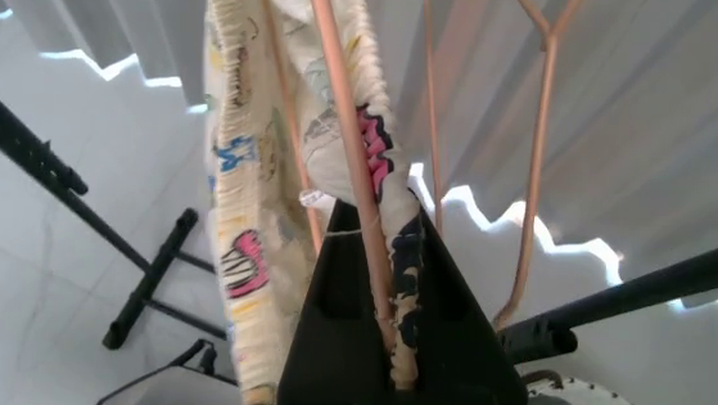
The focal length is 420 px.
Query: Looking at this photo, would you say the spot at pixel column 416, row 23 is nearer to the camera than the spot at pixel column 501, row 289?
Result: Yes
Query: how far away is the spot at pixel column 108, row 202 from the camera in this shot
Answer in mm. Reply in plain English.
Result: Roughly 1150 mm from the viewpoint.
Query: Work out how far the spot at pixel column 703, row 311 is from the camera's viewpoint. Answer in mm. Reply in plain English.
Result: That's 1222 mm.
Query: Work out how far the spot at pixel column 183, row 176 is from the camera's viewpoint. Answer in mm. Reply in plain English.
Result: Close to 1207 mm.
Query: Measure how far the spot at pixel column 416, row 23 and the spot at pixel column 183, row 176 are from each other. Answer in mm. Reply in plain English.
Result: Roughly 781 mm in a straight line.
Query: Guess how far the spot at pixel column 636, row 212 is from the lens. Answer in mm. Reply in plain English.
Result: 1111 mm.
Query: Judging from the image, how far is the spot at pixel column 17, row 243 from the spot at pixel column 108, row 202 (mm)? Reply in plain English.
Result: Around 249 mm, point to point.
